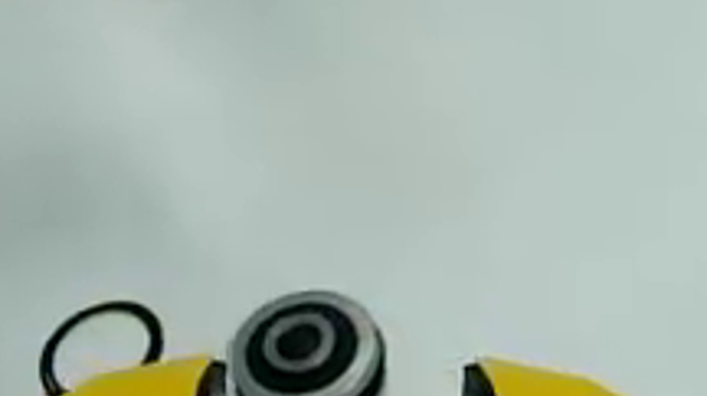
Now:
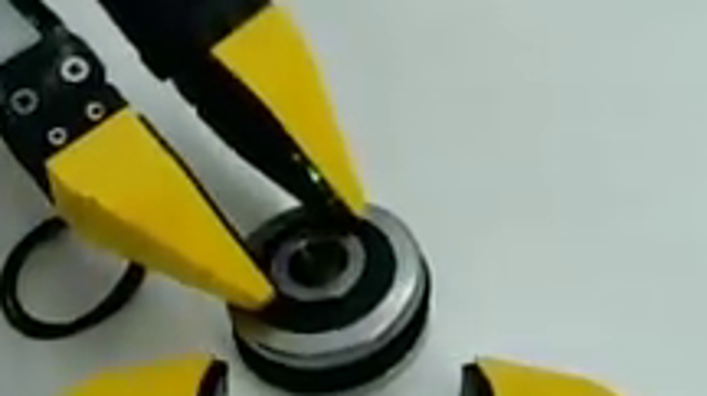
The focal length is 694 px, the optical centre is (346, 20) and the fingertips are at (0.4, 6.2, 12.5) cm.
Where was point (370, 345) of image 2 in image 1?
out of view
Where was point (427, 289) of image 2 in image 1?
[382, 357]
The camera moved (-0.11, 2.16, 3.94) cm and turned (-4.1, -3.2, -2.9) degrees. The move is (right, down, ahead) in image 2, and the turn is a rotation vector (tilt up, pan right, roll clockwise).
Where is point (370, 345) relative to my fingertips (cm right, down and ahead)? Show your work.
In image 1: out of view, so can't triangulate
Depth by eye ≈ 12.1 cm
Right of the camera ≈ 0.5 cm
Down from the camera ≈ 6.1 cm
Offset = (right, down, depth) - fingertips = (0.5, 6.1, 12.1) - (0.4, 6.2, 12.5) = (0.1, -0.1, -0.4) cm
Would closing now pinch that exact spot? yes
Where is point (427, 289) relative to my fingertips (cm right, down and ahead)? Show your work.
In image 1: (382, 357)
Lens distortion: too large to triangulate
Depth by eye ≈ 13.4 cm
Right of the camera ≈ 1.6 cm
Down from the camera ≈ 5.5 cm
Offset = (right, down, depth) - fingertips = (1.6, 5.5, 13.4) - (0.4, 6.2, 12.5) = (1.2, -0.7, 0.9) cm
Would closing now pinch that exact spot? maybe
